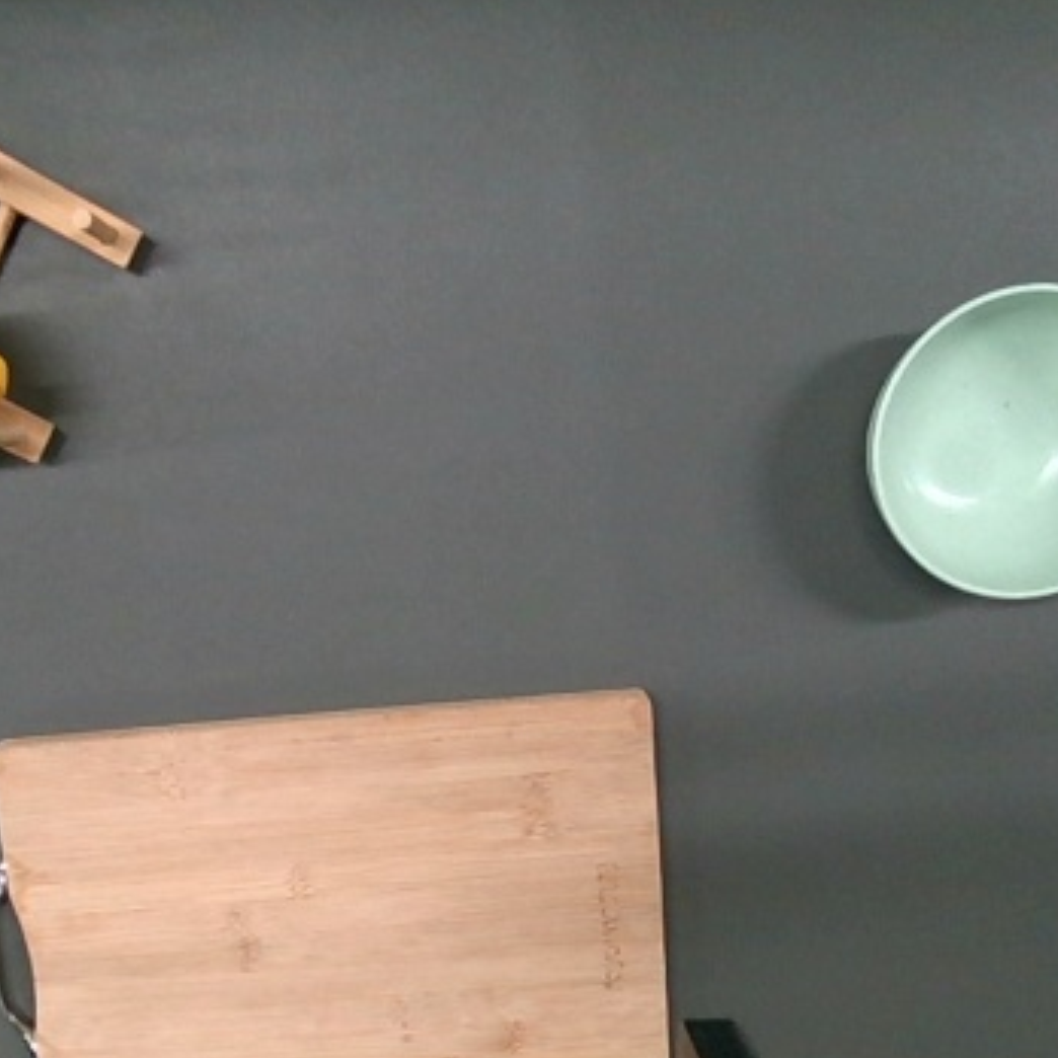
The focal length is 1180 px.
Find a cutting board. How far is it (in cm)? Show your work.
Pixel: (332, 931)
Endpoints: (27, 957), (661, 911)
Apparent size = sqrt((661 - 27)^2 + (957 - 911)^2) = 636 px
True size: about 32.7 cm
Distance = focal length * true size / apparent size = 1180 * 32.7 / 636 = 60.7 cm
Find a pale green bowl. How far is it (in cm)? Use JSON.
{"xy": [1029, 427], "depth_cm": 54.8}
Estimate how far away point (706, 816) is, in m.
0.597
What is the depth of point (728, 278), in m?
0.549
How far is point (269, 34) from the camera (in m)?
0.535
